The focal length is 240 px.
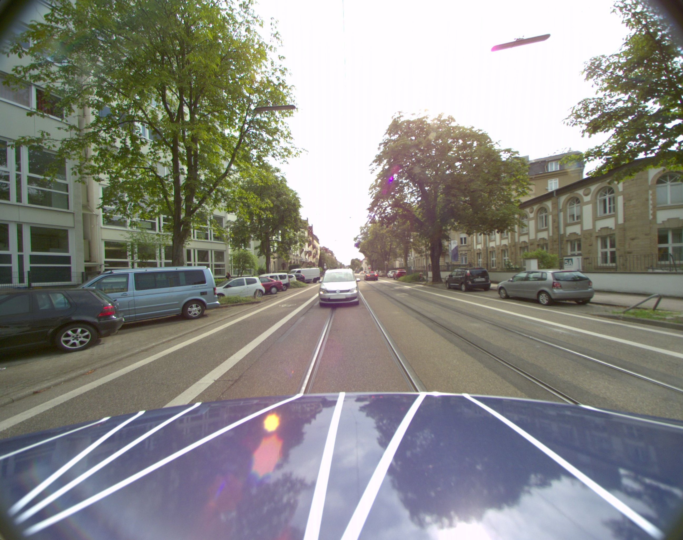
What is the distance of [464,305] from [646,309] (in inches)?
218

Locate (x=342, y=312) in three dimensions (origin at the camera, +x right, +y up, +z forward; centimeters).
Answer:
(-2, -161, 968)

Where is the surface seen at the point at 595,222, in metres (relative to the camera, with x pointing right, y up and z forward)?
(19.09, 3.75, 18.12)

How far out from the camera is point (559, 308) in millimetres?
9520

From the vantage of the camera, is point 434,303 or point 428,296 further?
point 428,296

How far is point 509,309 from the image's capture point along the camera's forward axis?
9.60 meters

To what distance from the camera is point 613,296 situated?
11115 millimetres

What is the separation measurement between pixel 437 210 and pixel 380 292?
11696 millimetres

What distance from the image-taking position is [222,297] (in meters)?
13.8

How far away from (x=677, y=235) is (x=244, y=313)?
86.9 ft

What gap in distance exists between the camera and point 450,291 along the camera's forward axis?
18.0 m

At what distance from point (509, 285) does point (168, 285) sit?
14468 mm

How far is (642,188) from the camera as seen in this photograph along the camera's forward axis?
15.4 metres

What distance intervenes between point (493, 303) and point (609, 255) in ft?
45.6

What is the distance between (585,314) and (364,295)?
33.5 ft

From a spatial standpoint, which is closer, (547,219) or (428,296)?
(428,296)

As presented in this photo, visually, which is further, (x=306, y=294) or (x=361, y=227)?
(x=361, y=227)

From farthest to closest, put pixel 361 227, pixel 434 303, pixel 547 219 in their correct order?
pixel 361 227, pixel 547 219, pixel 434 303

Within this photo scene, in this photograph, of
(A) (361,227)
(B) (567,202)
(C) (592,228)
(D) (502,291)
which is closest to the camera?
(D) (502,291)

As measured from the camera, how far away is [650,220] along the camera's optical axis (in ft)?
50.2

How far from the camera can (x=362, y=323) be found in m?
7.60

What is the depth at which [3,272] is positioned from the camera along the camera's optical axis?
10565 millimetres

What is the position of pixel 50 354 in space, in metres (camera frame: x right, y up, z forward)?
(-7.08, -1.98, 5.82)
